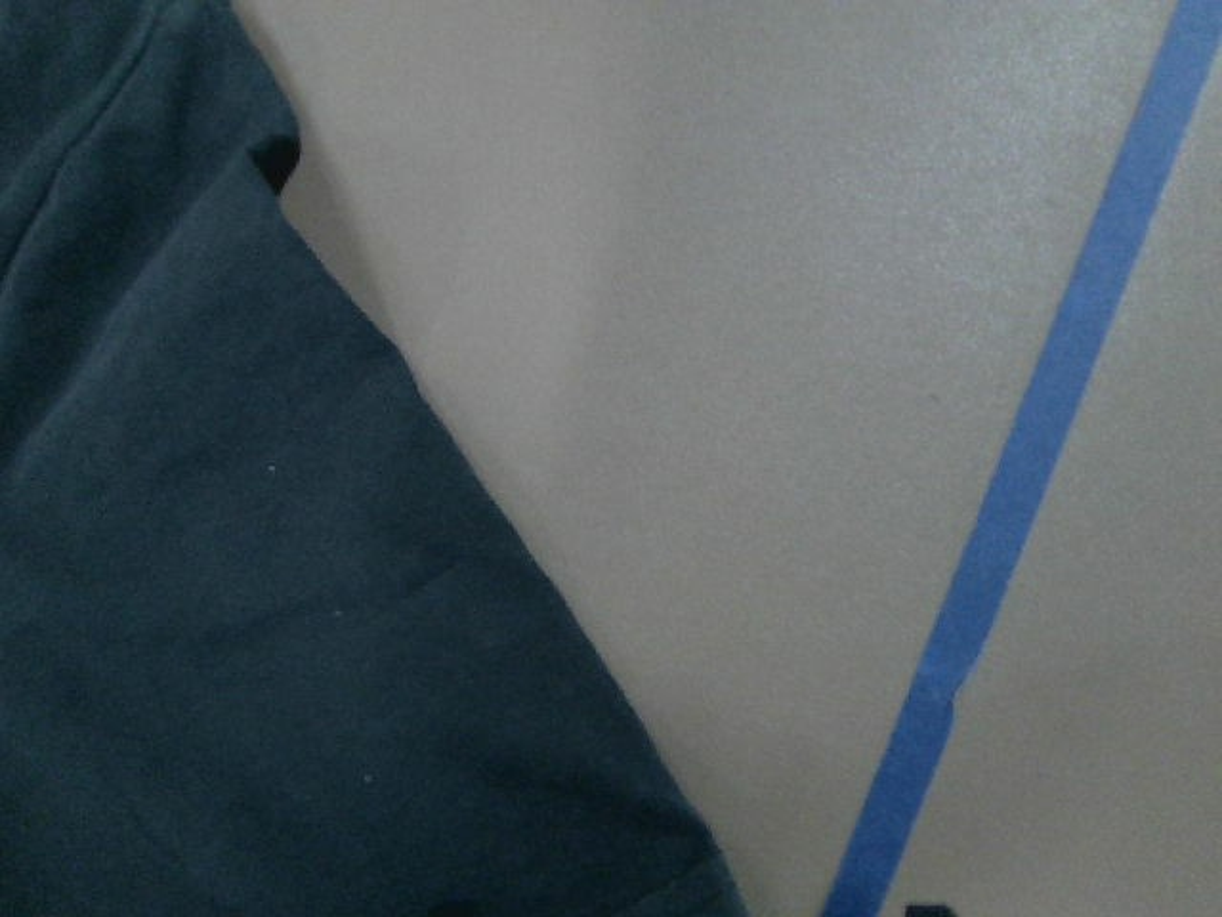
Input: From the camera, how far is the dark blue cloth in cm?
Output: about 18.5 centimetres
